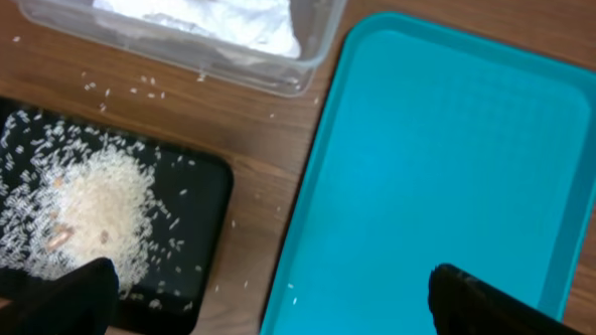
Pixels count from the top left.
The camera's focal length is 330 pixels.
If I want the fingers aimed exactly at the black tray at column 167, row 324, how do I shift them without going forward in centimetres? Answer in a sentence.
Move the gripper 11.2 cm left and 22.9 cm down.
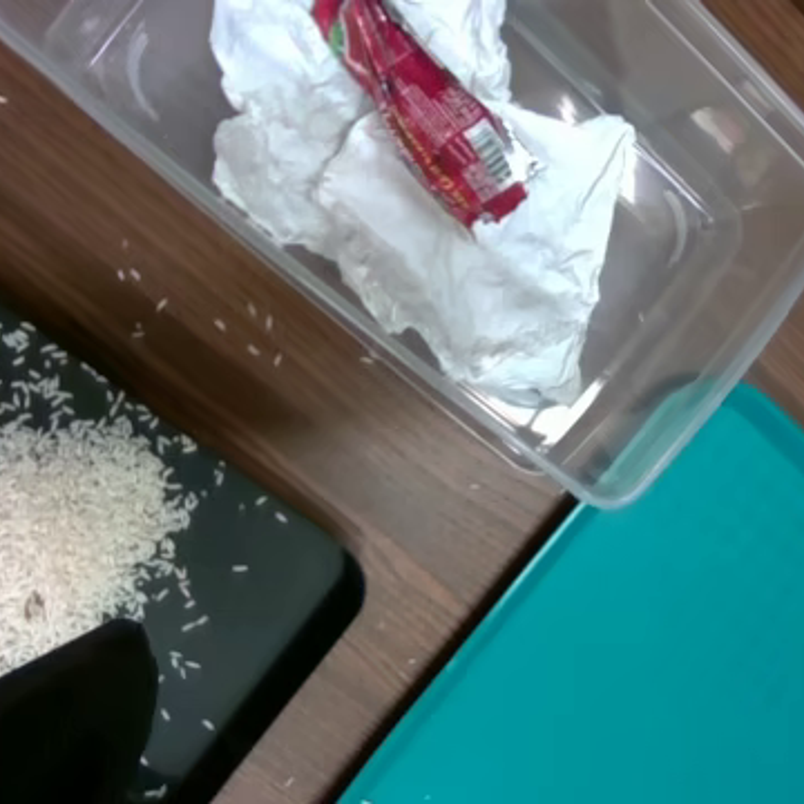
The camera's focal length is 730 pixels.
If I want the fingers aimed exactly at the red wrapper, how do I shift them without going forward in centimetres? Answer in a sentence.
Move the gripper 2.4 cm left and 3.3 cm up.
